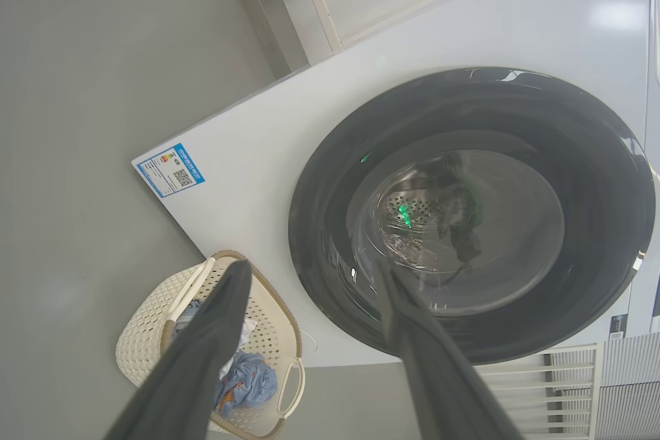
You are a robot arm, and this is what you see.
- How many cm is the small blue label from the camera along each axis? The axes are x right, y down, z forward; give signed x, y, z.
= [-22.8, -5.8, 47.7]
